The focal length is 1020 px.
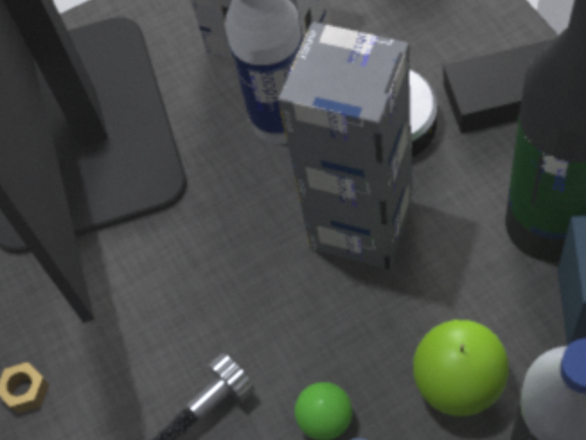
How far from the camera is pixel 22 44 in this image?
2.589 ft

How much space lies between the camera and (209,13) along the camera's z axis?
0.914 metres

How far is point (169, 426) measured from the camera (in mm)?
763

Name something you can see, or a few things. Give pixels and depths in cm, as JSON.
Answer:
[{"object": "bottle", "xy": [574, 112], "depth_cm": 65.3}]

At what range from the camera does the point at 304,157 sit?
72.5 cm

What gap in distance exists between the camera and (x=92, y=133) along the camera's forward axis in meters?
0.907

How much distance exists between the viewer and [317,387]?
751 millimetres

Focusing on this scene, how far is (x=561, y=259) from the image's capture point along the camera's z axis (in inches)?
31.12
